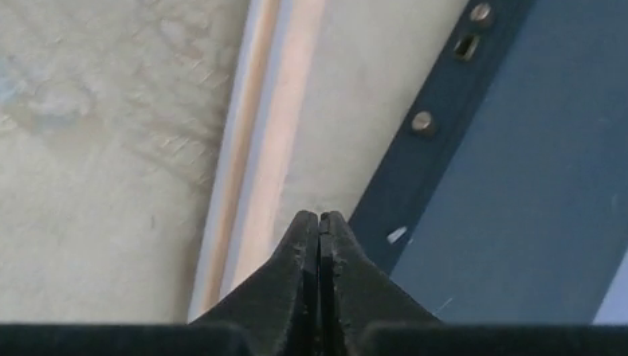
For this image, determine the depth of pixel (43, 317). (Unit: cm) 22.6 cm
Along the viewing direction, how far away is pixel (196, 313), in cm? 27.2 cm
So how far away from us is pixel (499, 196) in this picture, in cm? 33.5 cm
depth from camera for pixel (450, 186)
(Unit: cm) 30.0 cm
Determine the distance from pixel (499, 196) to pixel (417, 163). (Unit: cm) 6.3 cm
Which is farther out, pixel (619, 155) or pixel (173, 148)? Pixel (619, 155)
depth of pixel (417, 163)
(Unit: cm) 30.5 cm
